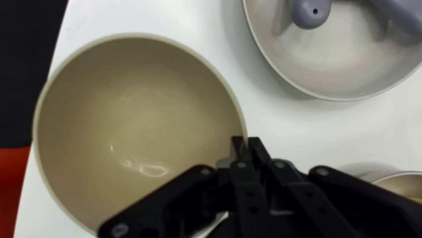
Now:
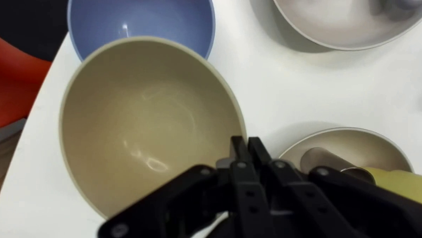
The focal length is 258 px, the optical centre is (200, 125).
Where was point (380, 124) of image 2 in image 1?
[407, 148]
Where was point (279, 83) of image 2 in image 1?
[292, 140]
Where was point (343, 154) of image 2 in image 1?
hidden
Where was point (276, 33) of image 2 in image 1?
[275, 89]
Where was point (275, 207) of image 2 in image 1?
on the gripper
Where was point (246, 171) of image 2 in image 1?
on the gripper
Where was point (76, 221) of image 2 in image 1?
out of view
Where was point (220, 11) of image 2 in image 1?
hidden
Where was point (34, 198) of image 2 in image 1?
out of view
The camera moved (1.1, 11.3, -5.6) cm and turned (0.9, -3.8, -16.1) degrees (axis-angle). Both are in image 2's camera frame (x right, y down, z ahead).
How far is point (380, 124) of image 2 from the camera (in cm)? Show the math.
Match in image 1: (407, 148)
Lens distortion: small
With the camera's turn undone = (407, 148) rotated by (-0.9, 3.8, 16.1) degrees = (421, 216)
Shift in y = 216 - 124 = 92 px
Pixels from centre = 216 - 125 = 91 px
Depth = (focal length × move down - pixels from centre × move ahead) / shift = (258 × 11.3 - 91 × (-5.6)) / 92 = (2915.4 - (-509.6)) / 92 = 3425 / 92 = 37.2 cm
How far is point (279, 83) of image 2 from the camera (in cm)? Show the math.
Match in image 1: (292, 140)
Lens distortion: small
With the camera's turn undone = (292, 140) rotated by (-0.9, 3.8, 16.1) degrees = (303, 173)
Shift in y = 173 - 83 = 90 px
Pixels from centre = 173 - 125 = 48 px
Depth = (focal length × move down - pixels from centre × move ahead) / shift = (258 × 11.3 - 48 × (-5.6)) / 90 = (2915.4 - (-268.8)) / 90 = 3184.2 / 90 = 35.4 cm
